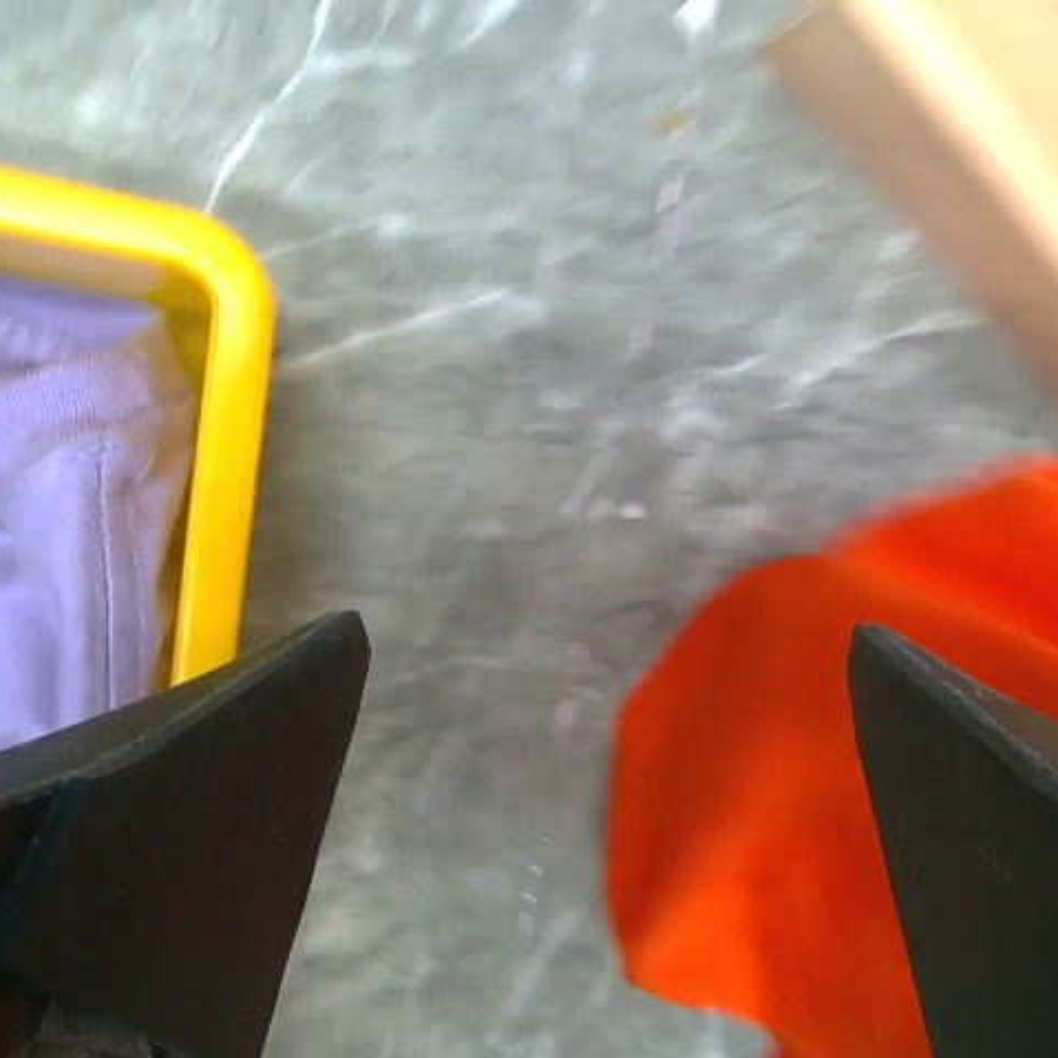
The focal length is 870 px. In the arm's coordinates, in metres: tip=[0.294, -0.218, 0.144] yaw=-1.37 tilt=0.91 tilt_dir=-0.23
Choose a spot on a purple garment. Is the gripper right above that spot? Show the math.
Purple garment: at (65, 398)
Going straight down, the gripper lands at: (429, 565)
Gap right in the picture ≈ -0.085 m
Gap up in the picture ≈ 0.043 m
Picture right, in the arm's axes = (cos(yaw), sin(yaw)) = (cos(-1.37), sin(-1.37)) = (0.199, -0.980)
Picture up, in the arm's axes = (-sin(yaw), cos(yaw)) = (0.980, 0.199)
Move = gap right × picture right + gap up × picture up = -0.085 × (0.199, -0.980) + 0.043 × (0.980, 0.199) = (0.025, 0.092) m
Target = tip + move = (0.294, -0.218) + (0.025, 0.092) = (0.319, -0.126) m
Distance to move = √(0.025² + 0.092²) = 0.095 m
Lined up (within 0.02 m)? 0.095 ≥ 0.02, so no
